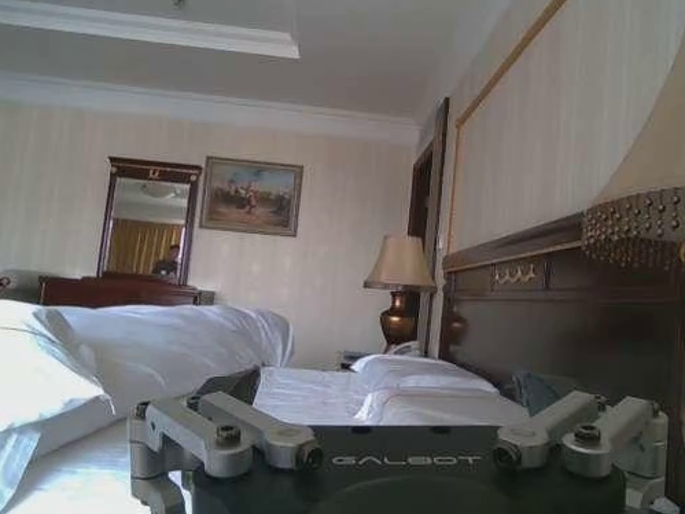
Compared to the spot at [497, 221], how much farther from the lens is the spot at [356, 172] in meters? Leave out the unit.
Answer:
2.26
Which is farther out, the spot at [276, 271] or the bed located at [313, 395]?
Answer:
spot at [276, 271]
Tell me how far into the scene the spot at [132, 4] sits, measured from the camera. Give it in meters. Leave out the unit.
Answer:
3.23
Need depth of the spot at [110, 389] from the camera. Give it in meters. Leave out the unit.
Answer:
1.16
Tell me the distance from the viewpoint to the spot at [577, 186]. Give it in meters. Leave out the unit.
Answer:
1.41
So how far away from us is the spot at [575, 191] in this picture in meters? Leave out the unit.
Answer:
1.42
